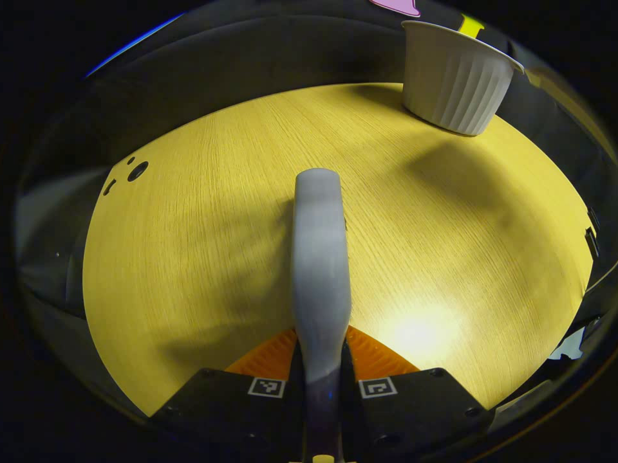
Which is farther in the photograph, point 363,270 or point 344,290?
point 363,270

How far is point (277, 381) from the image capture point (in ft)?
0.21

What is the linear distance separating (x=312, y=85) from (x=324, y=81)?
27 millimetres

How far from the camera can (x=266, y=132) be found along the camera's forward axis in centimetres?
25.7

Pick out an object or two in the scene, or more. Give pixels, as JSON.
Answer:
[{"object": "small broom", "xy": [320, 258]}]

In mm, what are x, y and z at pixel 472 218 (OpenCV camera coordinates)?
(174, -17, 170)

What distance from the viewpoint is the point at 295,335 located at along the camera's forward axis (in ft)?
0.38

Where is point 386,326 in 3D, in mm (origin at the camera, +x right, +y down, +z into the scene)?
(59, 83, 135)

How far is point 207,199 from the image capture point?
207 millimetres

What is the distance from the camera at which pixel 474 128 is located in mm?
207

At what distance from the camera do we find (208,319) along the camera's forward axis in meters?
0.15

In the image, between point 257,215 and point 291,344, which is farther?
point 257,215

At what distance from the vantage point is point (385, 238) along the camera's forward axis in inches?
6.68

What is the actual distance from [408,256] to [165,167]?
0.35m

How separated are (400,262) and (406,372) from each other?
0.353 feet

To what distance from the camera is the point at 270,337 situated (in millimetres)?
138

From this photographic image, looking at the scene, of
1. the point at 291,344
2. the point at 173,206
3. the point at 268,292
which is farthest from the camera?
the point at 173,206

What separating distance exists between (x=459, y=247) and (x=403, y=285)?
75 mm
